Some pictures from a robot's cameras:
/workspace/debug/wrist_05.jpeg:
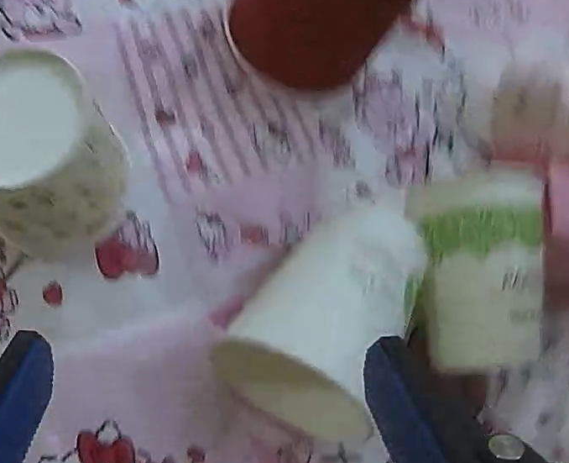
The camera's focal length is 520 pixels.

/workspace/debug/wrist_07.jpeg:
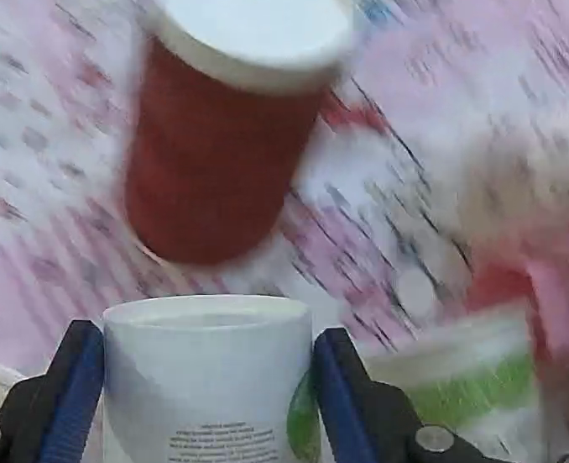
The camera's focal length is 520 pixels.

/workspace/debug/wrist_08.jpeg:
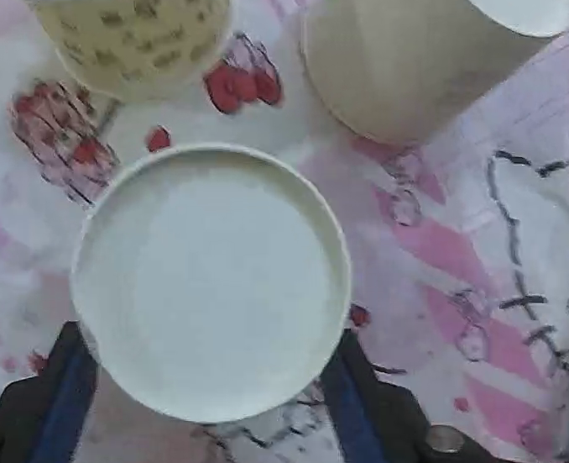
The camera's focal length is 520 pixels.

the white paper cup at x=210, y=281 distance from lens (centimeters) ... 8.9
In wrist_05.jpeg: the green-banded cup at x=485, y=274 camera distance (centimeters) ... 20.0
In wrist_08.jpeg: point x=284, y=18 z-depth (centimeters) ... 17.8
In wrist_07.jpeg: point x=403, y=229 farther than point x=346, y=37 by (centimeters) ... 12.2
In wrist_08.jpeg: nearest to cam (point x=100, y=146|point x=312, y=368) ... point x=312, y=368
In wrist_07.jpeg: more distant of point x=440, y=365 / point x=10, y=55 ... point x=10, y=55
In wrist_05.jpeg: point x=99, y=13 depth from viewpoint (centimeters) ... 23.6
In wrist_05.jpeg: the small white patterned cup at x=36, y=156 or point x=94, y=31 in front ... small white patterned cup at x=36, y=156
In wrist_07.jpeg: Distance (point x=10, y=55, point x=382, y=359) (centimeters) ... 24.7
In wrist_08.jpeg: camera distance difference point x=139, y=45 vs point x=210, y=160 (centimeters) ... 4.1
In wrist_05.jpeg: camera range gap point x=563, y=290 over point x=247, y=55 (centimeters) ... 3.9
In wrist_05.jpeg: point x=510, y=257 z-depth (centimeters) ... 20.0
